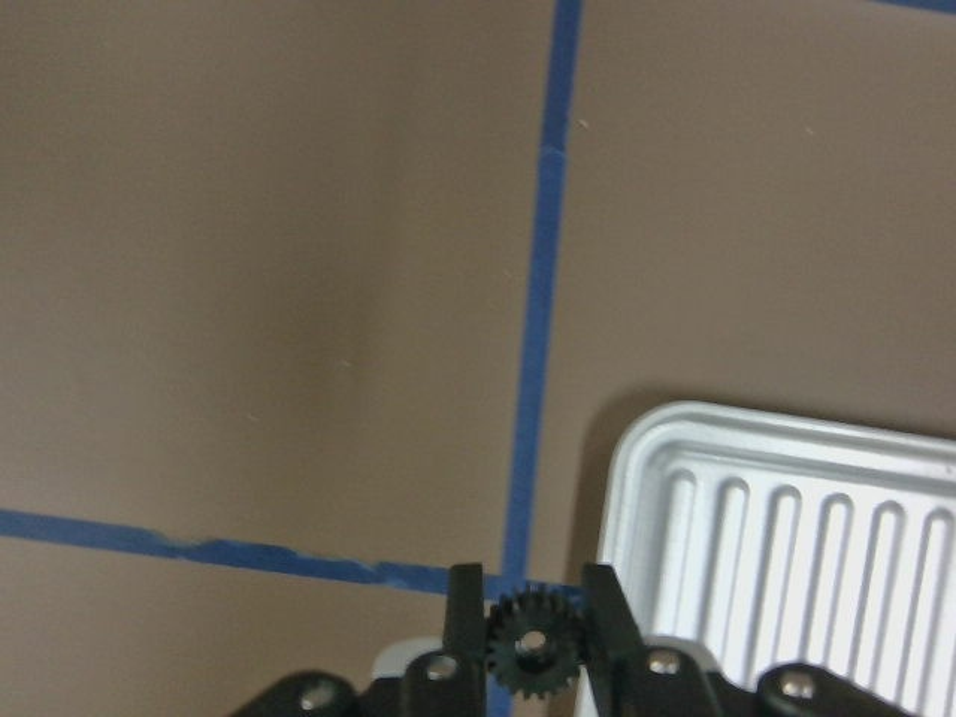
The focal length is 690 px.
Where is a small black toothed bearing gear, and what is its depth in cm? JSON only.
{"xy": [532, 623], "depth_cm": 13.1}
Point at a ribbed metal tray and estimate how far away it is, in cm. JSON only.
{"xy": [768, 538], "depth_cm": 25.8}
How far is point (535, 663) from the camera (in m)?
0.129
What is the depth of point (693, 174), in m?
0.256
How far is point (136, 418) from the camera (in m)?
0.255
